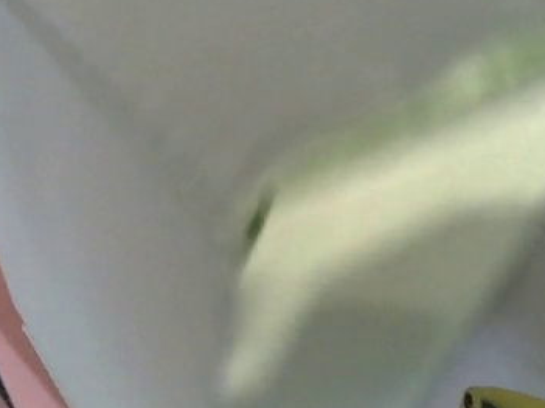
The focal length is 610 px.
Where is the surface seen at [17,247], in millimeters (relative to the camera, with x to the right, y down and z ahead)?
(-55, 9, 126)

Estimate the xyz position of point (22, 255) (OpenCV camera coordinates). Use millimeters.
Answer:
(-55, 11, 128)

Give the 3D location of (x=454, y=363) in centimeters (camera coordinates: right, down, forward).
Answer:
(3.3, 2.9, 11.6)

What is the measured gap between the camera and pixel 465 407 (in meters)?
0.095

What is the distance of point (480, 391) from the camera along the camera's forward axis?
90 mm

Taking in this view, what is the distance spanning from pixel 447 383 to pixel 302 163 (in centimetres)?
8.6

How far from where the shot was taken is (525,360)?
0.103 metres

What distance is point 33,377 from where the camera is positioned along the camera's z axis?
0.220 meters

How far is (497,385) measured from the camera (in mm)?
111

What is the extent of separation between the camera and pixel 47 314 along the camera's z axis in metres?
0.138

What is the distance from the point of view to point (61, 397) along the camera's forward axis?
21.3 cm

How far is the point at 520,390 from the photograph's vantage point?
107 millimetres

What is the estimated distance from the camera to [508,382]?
10.9 cm
